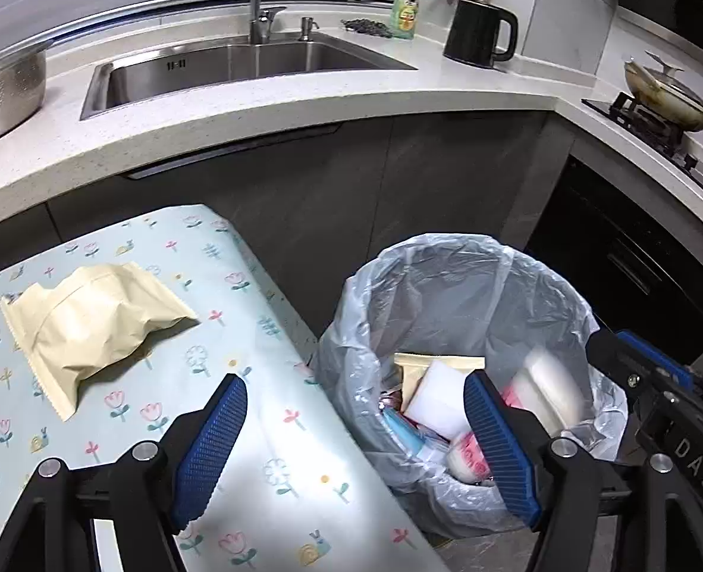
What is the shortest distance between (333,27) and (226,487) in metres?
1.09

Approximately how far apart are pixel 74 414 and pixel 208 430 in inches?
7.28

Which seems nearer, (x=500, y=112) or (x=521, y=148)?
(x=500, y=112)

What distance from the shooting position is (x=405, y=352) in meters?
0.44

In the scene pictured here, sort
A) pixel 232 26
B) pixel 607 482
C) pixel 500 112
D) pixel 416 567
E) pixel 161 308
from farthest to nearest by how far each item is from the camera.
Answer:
pixel 232 26 > pixel 500 112 > pixel 161 308 > pixel 416 567 > pixel 607 482

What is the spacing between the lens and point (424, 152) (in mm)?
614

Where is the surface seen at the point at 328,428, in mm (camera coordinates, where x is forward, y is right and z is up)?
(211, -14, -87)

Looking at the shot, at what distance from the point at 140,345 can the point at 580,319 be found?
37.9 cm

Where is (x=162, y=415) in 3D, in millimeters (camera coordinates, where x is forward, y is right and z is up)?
(201, -120, -83)

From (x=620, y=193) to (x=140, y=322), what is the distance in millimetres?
925

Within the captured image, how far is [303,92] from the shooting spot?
0.42 metres

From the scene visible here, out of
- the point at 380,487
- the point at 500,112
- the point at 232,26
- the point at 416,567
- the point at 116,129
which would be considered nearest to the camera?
the point at 416,567

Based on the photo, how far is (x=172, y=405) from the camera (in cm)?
20.6

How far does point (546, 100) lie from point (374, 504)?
0.87m

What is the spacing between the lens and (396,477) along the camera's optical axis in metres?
0.20

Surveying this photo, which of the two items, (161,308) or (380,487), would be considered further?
(161,308)

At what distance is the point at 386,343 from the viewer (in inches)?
16.22

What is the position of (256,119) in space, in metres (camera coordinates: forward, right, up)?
(0.392, -0.113, 0.196)

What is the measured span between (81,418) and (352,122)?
480 millimetres

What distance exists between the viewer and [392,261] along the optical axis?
0.30 metres

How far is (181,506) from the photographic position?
66 millimetres

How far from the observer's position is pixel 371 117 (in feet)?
1.63

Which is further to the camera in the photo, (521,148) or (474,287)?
(521,148)
